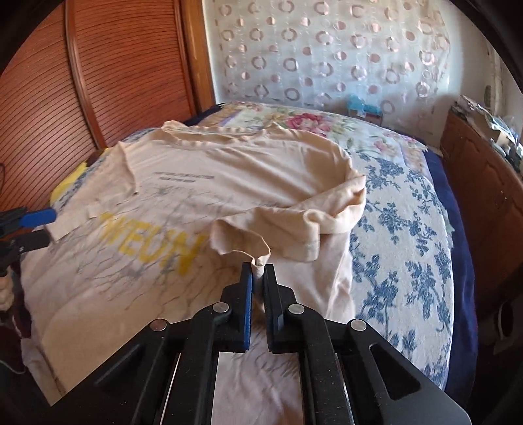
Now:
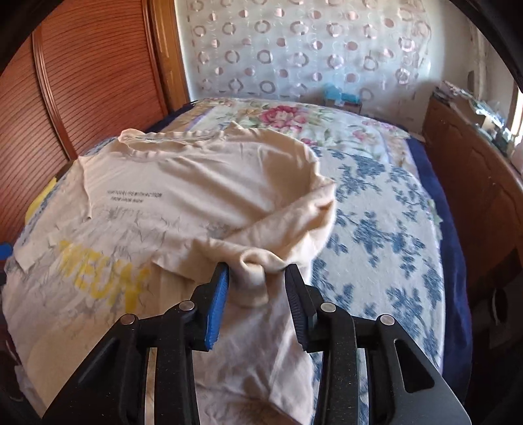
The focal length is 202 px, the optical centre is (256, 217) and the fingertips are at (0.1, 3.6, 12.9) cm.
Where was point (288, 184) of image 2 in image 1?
[327, 174]
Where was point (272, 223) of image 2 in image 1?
[318, 201]
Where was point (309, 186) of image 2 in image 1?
[345, 176]
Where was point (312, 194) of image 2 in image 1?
[348, 182]
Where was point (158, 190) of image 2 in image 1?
[209, 173]
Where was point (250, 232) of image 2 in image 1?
[301, 206]
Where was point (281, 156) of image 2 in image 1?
[319, 153]
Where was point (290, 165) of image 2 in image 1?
[328, 161]
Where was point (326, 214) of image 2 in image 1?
[359, 198]
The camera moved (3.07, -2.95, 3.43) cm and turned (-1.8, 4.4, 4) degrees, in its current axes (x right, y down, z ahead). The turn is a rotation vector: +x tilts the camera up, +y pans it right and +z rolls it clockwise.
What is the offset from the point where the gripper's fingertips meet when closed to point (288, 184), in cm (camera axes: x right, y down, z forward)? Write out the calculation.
Match in image 1: (327, 174)
Lens distortion: too large to triangulate
Depth by eye ~ 19.9 cm
Right of the camera ~ 3.3 cm
Down from the camera ~ -3.3 cm
From the fingertips = (right, down, depth) - fingertips = (3.3, -3.3, 19.9) - (0.1, 3.6, 12.9) = (3.2, -6.9, 7.0) cm
Between the fingers? no
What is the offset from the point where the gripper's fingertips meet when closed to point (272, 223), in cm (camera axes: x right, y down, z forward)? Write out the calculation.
Match in image 1: (318, 201)
Lens distortion: small
Without the rotation = (318, 201) rotated by (1.8, -4.4, -4) degrees = (300, 191)
Shift in y = 191 - 223 = -32 px
Pixels from centre = 191 - 217 = -26 px
Depth = (focal length * move down - pixels from centre * move ahead) / shift = (202 * (-2.95) - (-26) * 3.43) / (-32) = (-595.9 - (-89.18)) / (-32) = -506.72 / (-32) = 15.8 cm
Right of the camera = (x - centre x) * depth / focal length = (272 - 256) * 15.8 / 202 = 1.3 cm
Down from the camera = (y - centre y) * depth / focal length = (223 - 217) * 15.8 / 202 = 0.5 cm
From the fingertips = (right, down, depth) - fingertips = (1.3, 0.5, 15.8) - (0.1, 3.6, 12.9) = (1.2, -3.1, 2.9) cm
Between the fingers? no
